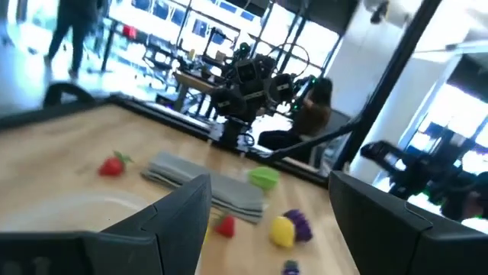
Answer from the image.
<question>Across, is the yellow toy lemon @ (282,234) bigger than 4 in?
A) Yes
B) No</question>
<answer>B</answer>
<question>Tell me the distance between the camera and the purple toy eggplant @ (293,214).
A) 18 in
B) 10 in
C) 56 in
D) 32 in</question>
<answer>A</answer>
